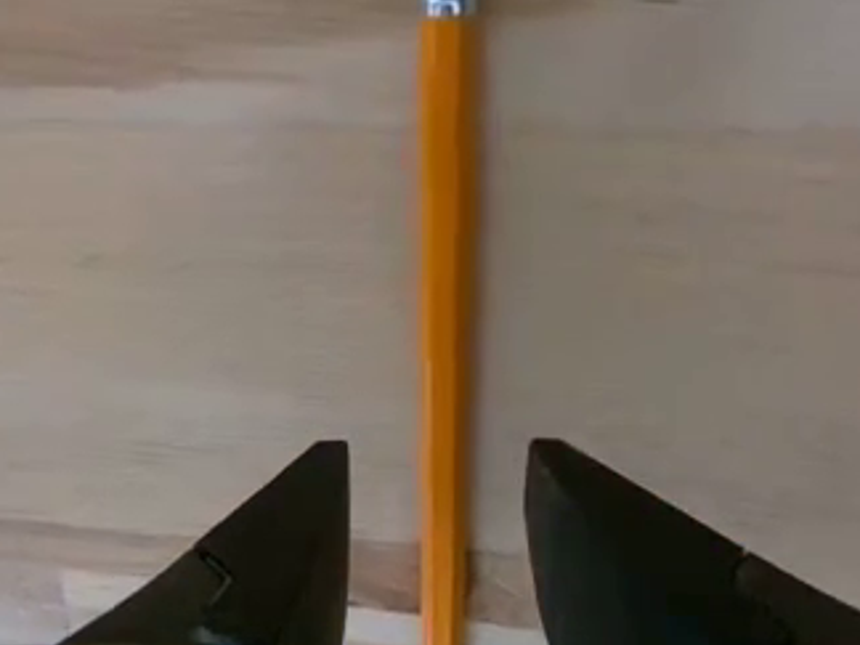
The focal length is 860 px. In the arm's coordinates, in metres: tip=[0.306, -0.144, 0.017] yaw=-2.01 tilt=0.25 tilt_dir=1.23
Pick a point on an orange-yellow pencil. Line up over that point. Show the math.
Orange-yellow pencil: at (444, 250)
Going straight down, the gripper lands at: (491, 377)
Offset right in the image: about -0.007 m
Offset up in the image: about 0.022 m
Image right, in the arm's axes = (cos(yaw), sin(yaw)) = (cos(-2.01), sin(-2.01)) = (-0.425, -0.905)
Image up, in the arm's axes = (-sin(yaw), cos(yaw)) = (0.905, -0.425)
Move = offset right * image right + offset up * image up = -0.007 * (-0.425, -0.905) + 0.022 * (0.905, -0.425) = (0.023, -0.003) m
New position = tip + move = (0.306, -0.144) + (0.023, -0.003) = (0.329, -0.147) m
Distance to move = sqrt(0.023^2 + (-0.003)^2) = 0.023 m
Lined up already (within 0.02 m)? 0.023 >= 0.02, so no
